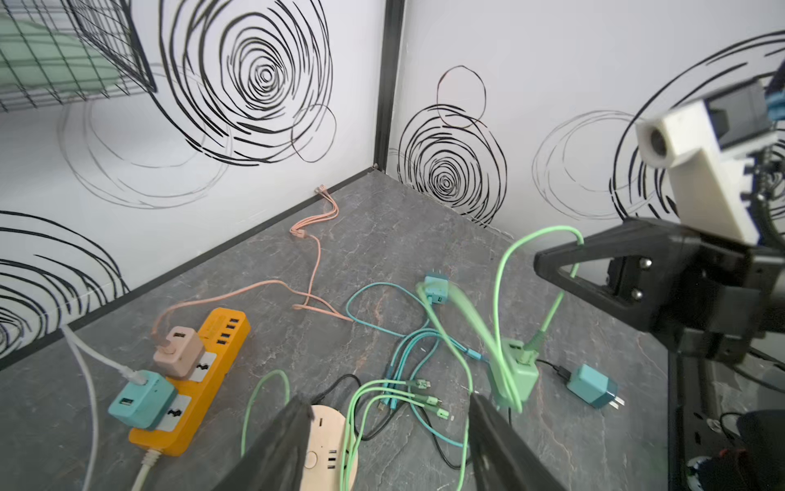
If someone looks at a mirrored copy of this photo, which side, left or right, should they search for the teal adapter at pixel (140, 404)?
right
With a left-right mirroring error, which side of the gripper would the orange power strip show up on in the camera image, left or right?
right
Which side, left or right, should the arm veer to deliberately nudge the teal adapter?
left
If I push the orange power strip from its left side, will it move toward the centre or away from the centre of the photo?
toward the centre
